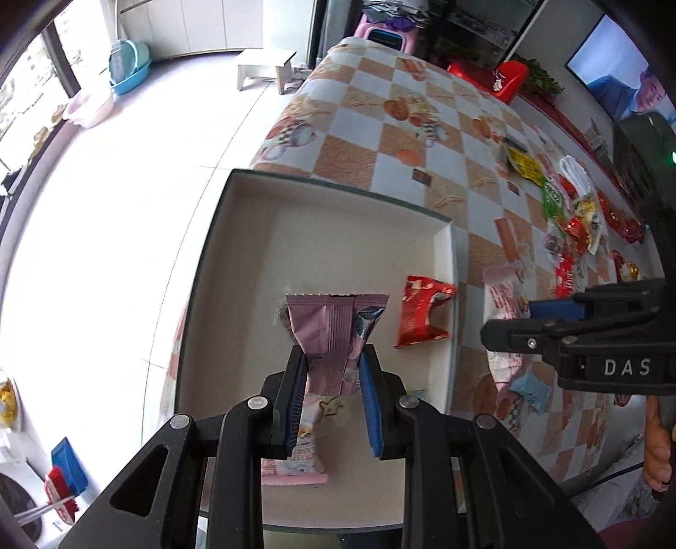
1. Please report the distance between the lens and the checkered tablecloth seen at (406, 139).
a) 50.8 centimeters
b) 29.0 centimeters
b
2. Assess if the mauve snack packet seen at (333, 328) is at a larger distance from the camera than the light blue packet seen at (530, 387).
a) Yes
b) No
b
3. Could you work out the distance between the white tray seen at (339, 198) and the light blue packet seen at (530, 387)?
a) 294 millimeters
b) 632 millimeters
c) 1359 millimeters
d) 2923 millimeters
a
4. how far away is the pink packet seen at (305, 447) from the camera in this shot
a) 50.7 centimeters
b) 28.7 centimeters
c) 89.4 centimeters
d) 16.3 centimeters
d
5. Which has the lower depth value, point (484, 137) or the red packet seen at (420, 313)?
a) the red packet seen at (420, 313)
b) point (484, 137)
a
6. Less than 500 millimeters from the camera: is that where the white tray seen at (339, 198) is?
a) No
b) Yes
b
